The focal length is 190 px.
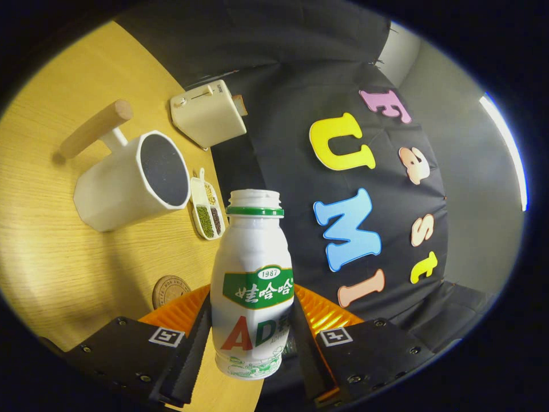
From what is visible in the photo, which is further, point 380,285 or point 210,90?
point 380,285

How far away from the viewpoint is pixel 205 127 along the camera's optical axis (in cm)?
43.0

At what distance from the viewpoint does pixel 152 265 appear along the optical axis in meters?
0.173

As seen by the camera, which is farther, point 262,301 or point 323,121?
point 323,121

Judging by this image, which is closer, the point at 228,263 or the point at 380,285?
the point at 228,263

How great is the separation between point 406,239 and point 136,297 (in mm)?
1013

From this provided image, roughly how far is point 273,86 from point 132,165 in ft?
3.134

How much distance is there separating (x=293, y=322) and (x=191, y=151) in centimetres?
50.0

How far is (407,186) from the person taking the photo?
760mm

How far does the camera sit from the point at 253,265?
0.094 meters

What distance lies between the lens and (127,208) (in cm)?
10.3

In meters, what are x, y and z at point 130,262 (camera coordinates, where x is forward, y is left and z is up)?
(0.140, 0.145, -0.065)

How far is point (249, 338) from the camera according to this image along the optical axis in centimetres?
8.6

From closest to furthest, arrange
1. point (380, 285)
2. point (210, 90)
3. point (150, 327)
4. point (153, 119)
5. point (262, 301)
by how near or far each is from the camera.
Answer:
point (150, 327) → point (262, 301) → point (153, 119) → point (210, 90) → point (380, 285)

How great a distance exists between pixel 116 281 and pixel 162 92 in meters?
0.544

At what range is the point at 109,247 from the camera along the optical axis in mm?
120

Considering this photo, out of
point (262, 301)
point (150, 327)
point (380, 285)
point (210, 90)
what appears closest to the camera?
point (150, 327)

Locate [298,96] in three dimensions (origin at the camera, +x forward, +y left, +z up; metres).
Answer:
(0.768, -0.133, 0.615)

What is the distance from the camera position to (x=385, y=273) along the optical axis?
0.736 m

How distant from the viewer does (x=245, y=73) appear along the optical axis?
2.544 feet

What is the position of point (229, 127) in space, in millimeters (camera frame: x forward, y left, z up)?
(470, 120, 251)

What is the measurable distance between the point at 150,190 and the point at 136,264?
0.117m
